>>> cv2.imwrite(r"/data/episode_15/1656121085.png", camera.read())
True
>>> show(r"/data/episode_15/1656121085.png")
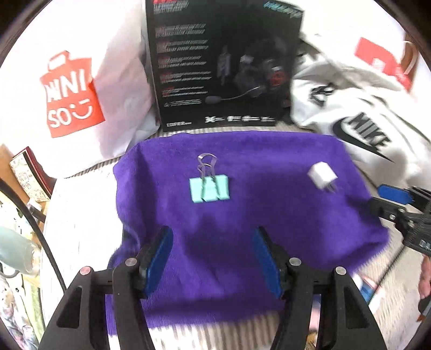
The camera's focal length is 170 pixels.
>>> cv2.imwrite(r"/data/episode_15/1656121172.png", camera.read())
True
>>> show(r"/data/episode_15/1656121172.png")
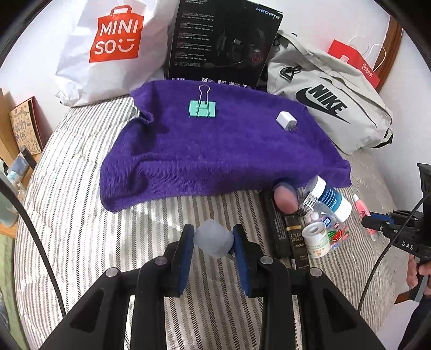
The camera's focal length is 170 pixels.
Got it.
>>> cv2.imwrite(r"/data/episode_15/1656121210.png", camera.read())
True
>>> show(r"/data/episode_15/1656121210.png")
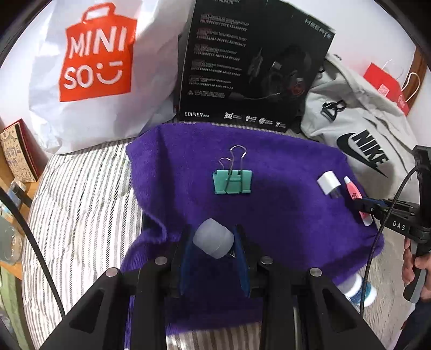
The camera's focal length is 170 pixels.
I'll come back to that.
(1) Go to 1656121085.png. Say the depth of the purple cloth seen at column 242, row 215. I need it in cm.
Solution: 18.2 cm
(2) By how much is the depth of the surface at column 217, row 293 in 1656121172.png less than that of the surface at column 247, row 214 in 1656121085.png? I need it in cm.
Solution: 5.8 cm
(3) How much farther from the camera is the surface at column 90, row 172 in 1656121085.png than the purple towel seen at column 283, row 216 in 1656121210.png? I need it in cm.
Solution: 3.5 cm
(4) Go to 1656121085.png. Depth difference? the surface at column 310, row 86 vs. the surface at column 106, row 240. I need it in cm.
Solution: 4.6 cm
